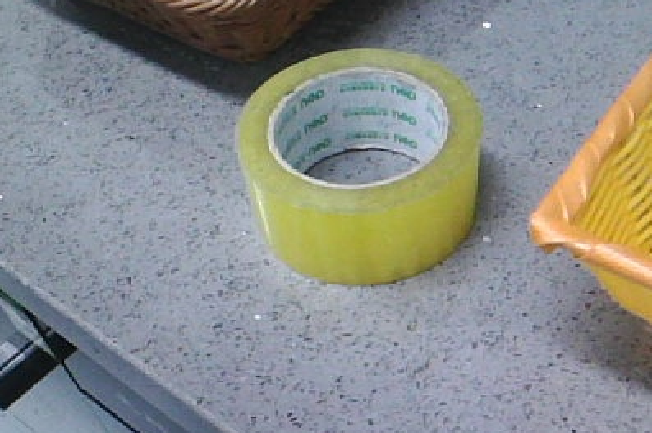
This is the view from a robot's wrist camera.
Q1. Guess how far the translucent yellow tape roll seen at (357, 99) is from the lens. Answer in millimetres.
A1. Approx. 398 mm.

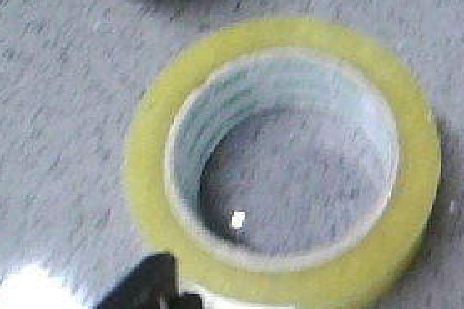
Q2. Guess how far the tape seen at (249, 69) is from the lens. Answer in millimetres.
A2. Approx. 306 mm.

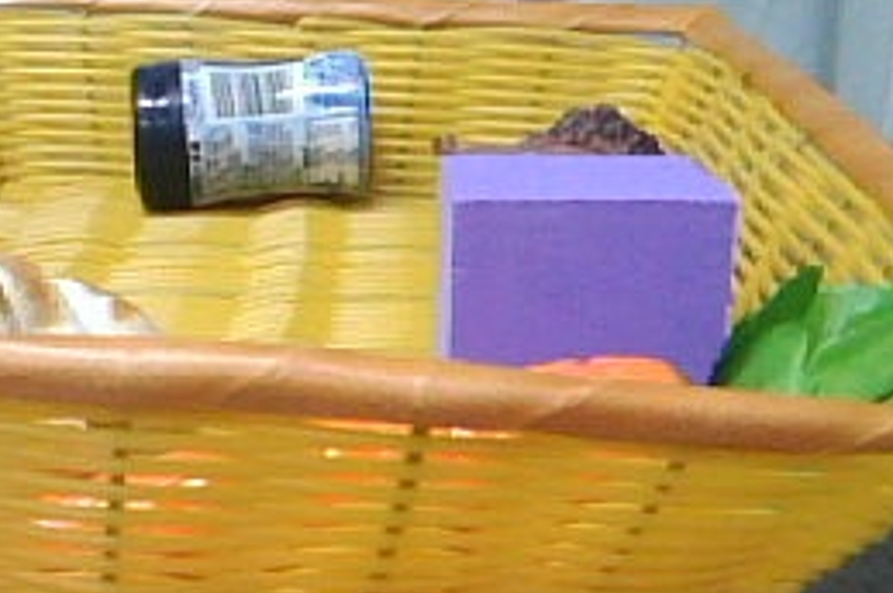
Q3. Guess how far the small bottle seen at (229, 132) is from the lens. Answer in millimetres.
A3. Approx. 552 mm.

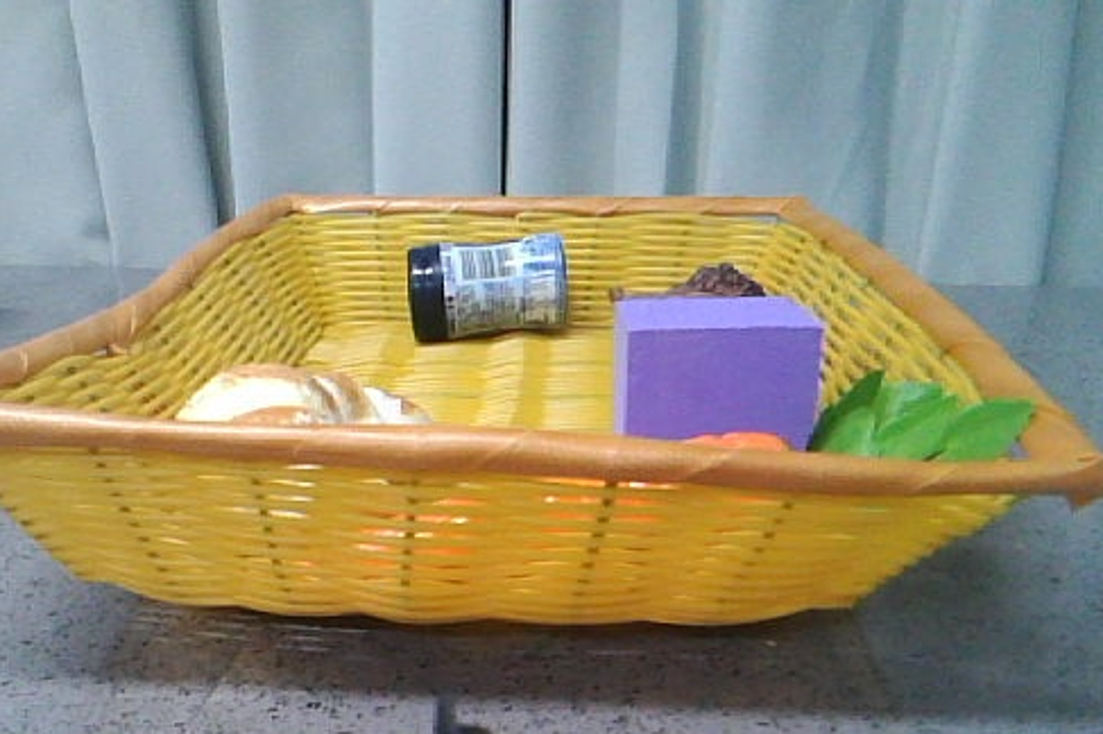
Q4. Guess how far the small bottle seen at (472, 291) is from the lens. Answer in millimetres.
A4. Approx. 551 mm.

